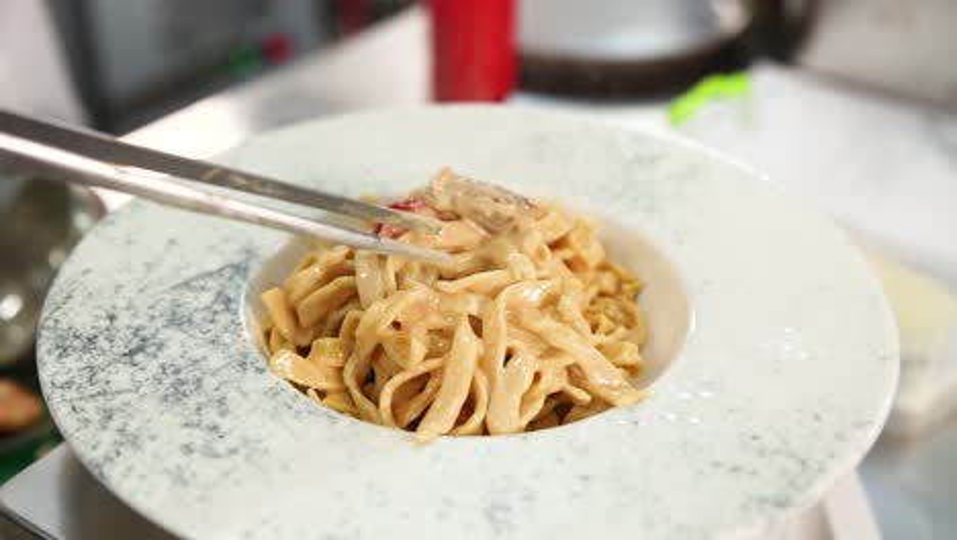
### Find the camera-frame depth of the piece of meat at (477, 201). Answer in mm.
569 mm

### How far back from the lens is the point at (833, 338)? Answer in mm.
530 mm

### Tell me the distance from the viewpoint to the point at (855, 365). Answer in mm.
519 mm

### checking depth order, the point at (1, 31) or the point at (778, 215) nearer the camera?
The point at (778, 215)

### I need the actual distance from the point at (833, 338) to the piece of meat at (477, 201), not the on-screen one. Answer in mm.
128 mm

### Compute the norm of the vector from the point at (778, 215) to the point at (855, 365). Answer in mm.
81 mm

